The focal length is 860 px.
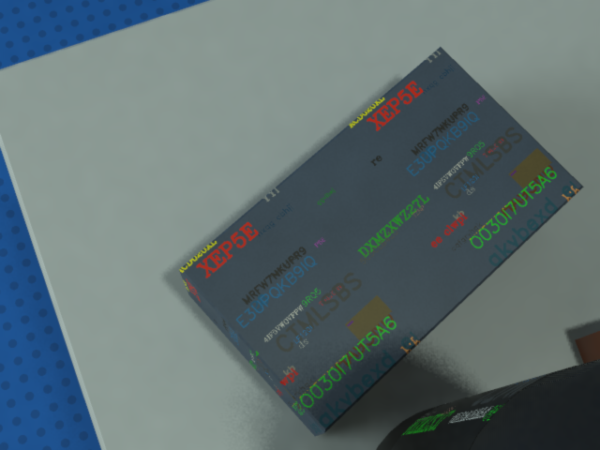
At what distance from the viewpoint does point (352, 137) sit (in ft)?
0.997

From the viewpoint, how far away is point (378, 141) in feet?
0.998

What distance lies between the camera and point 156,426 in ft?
1.057

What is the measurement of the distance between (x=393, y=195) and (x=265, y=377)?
81 mm

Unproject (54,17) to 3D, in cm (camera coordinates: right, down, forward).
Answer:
(-32.3, -27.3, 113.5)

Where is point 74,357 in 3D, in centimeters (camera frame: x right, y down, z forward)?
(-8.6, 5.0, 32.8)

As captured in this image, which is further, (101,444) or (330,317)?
(101,444)

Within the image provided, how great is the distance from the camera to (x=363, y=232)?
295mm

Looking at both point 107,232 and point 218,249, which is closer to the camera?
point 218,249

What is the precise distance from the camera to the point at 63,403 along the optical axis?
1.007 metres

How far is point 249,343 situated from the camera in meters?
0.283

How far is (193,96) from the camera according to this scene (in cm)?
35.8

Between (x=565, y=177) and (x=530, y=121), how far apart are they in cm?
6.4

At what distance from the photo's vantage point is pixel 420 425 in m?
0.267

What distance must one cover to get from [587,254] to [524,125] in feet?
0.196

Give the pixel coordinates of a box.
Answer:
(377, 239)

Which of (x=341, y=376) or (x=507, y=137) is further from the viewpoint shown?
(x=507, y=137)

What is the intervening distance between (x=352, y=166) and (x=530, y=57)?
11.8cm
